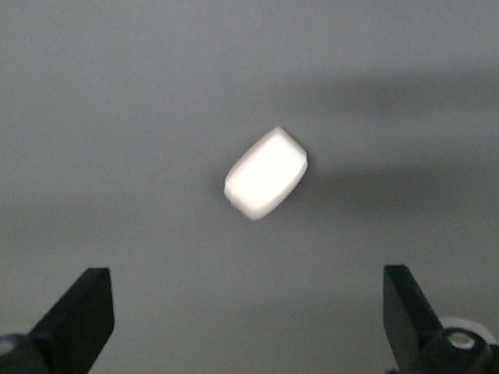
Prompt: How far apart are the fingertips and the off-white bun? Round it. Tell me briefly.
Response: Approximately 7 inches.

